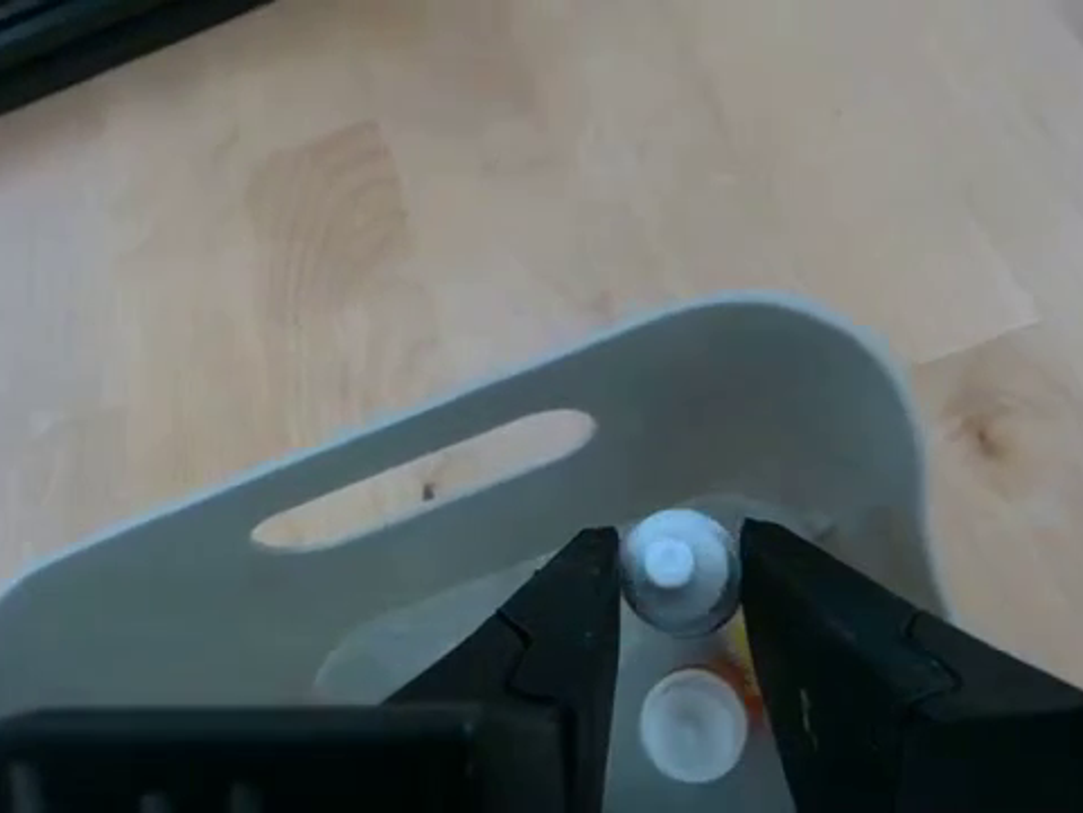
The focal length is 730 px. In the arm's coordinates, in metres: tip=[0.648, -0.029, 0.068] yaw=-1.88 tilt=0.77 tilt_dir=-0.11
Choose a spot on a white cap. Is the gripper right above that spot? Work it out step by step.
White cap: at (693, 710)
Spot straight below the gripper: (699, 596)
Error right in the image: about 0.001 m
Error up in the image: about -0.023 m
Image right, in the arm's axes = (cos(yaw), sin(yaw)) = (cos(-1.88), sin(-1.88)) = (-0.304, -0.953)
Image up, in the arm's axes = (-sin(yaw), cos(yaw)) = (0.953, -0.304)
Move = error right * image right + error up * image up = 0.001 * (-0.304, -0.953) + (-0.023) * (0.953, -0.304) = (-0.022, 0.006) m
New position = tip + move = (0.648, -0.029) + (-0.022, 0.006) = (0.626, -0.023) m
Length of the move = sqrt((-0.022)^2 + 0.006^2) = 0.023 m
Lined up (within 0.02 m)? 0.023 >= 0.02, so no
